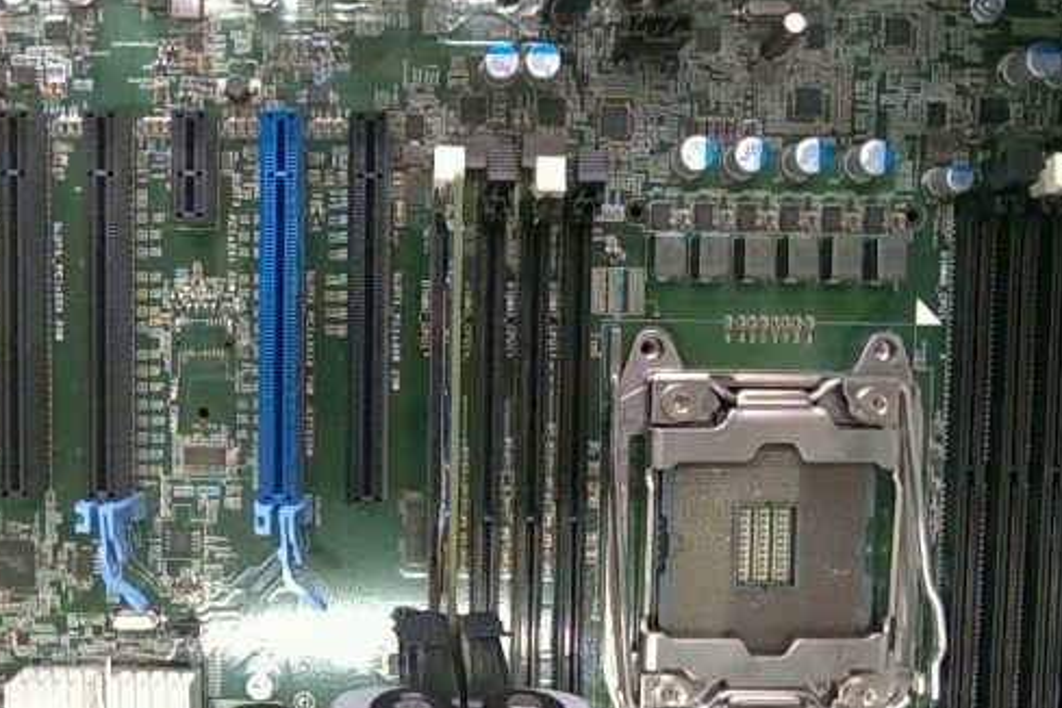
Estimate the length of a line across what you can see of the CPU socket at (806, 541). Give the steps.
Physical span ~ 7.7 cm
Edge pixels: (607, 536), (931, 545)
Apparent span = sqrt((931 - 607)**2 + (545 - 536)**2) = 324 px
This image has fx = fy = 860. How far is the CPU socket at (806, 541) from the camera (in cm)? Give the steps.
Distance from the camera = focal length * physical span / apparent span = 860 * 7.7 / 324 = 20.4 cm
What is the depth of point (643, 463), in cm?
20.4
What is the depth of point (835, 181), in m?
0.203
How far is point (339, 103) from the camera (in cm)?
20.3
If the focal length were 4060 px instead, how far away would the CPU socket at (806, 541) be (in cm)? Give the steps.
Distance from the camera = focal length * physical span / apparent span = 4060 * 7.7 / 324 = 96.5 cm
